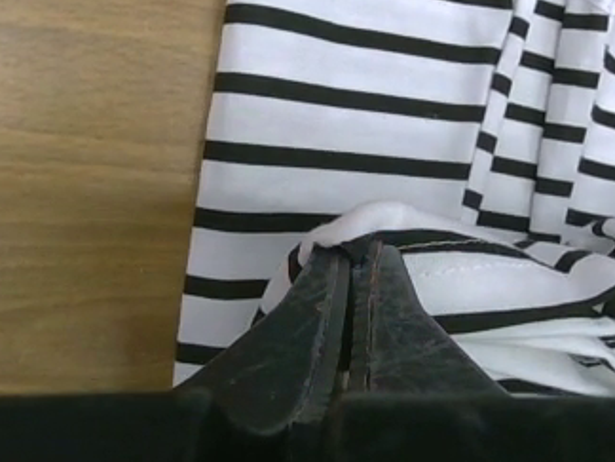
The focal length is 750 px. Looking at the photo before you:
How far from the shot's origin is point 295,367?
0.086 m

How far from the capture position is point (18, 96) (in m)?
0.194

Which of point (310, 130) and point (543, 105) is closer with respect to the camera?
point (310, 130)

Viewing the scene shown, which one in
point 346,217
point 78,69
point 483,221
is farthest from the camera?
point 483,221

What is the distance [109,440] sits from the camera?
3.4 centimetres

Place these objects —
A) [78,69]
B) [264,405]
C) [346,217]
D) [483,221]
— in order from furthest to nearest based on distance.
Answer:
1. [483,221]
2. [78,69]
3. [346,217]
4. [264,405]

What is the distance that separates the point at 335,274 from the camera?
121 mm

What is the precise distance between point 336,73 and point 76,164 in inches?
2.96

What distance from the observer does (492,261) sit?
163 mm

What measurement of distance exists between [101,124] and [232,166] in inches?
1.41

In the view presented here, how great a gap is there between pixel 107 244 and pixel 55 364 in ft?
0.111

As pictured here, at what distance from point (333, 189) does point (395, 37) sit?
4.9 centimetres

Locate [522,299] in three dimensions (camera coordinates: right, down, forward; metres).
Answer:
(0.048, 0.015, 0.163)

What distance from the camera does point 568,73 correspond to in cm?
23.4

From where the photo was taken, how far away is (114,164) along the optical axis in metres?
0.204

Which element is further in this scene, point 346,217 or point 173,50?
point 173,50

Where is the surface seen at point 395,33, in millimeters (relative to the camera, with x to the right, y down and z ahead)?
(26, -59, 218)

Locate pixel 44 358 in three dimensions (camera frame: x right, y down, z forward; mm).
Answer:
(-68, 33, 205)

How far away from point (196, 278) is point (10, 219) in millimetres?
49

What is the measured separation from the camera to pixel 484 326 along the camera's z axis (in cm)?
16.0

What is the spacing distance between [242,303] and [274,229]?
23mm

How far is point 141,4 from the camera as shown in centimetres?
20.0

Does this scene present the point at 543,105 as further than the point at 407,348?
Yes
